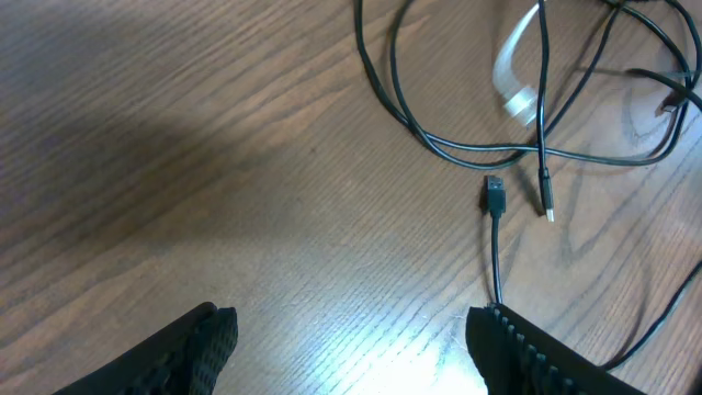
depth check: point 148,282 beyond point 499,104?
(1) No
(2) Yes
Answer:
1
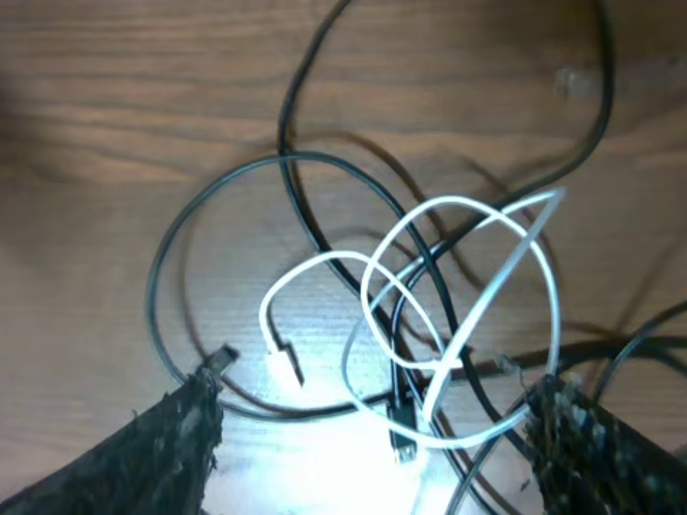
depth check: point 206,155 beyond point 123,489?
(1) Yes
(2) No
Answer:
1
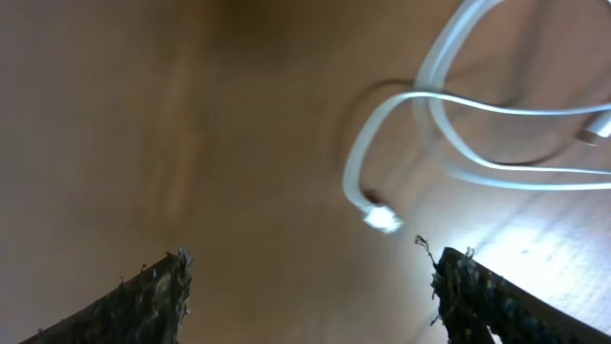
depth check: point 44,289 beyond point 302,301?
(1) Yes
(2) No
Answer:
1
